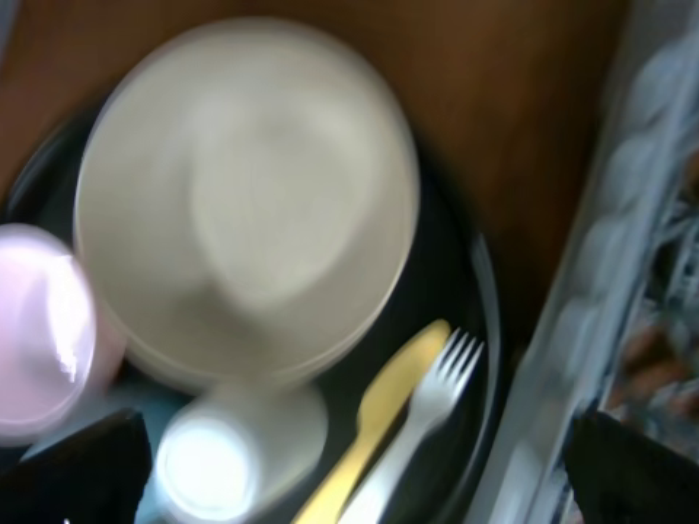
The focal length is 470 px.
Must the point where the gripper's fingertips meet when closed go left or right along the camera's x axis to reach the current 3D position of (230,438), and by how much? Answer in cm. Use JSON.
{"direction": "left", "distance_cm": 5.8}

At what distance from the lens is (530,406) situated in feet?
0.74

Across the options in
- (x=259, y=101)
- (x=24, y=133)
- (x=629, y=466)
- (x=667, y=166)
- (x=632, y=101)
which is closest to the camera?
(x=629, y=466)

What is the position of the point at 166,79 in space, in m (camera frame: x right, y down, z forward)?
(-0.113, -0.114, 0.294)

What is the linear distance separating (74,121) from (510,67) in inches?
12.14

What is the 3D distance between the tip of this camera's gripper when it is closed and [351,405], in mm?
210

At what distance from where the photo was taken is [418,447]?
285mm

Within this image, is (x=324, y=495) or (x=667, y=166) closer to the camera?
(x=667, y=166)

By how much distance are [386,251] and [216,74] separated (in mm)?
160

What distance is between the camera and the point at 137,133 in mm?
305

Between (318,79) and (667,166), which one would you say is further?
(318,79)

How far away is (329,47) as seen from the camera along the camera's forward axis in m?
0.32

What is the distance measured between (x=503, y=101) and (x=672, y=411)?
204 millimetres

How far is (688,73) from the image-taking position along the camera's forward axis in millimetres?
182

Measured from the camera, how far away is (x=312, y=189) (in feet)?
1.02

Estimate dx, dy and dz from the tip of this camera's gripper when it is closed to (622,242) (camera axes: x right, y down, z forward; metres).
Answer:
(0.106, -0.042, 0.089)

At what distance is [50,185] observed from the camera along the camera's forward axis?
1.136 ft

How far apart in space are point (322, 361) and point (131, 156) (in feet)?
0.61

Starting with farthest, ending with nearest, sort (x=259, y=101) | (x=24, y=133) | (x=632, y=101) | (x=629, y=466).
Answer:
(x=24, y=133) → (x=259, y=101) → (x=632, y=101) → (x=629, y=466)

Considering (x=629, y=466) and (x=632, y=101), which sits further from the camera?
(x=632, y=101)

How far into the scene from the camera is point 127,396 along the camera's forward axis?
12.91 inches

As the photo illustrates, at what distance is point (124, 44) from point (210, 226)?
0.518 ft

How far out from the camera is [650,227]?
7.16 inches

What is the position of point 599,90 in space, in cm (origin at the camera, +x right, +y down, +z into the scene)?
(15.3, -10.5, 28.4)

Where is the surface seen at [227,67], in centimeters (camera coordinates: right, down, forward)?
(-7.6, -12.2, 29.8)

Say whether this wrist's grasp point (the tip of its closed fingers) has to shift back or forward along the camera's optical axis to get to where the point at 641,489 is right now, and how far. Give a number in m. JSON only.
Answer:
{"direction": "back", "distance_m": 0.024}

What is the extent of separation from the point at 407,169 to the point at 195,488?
0.622 feet
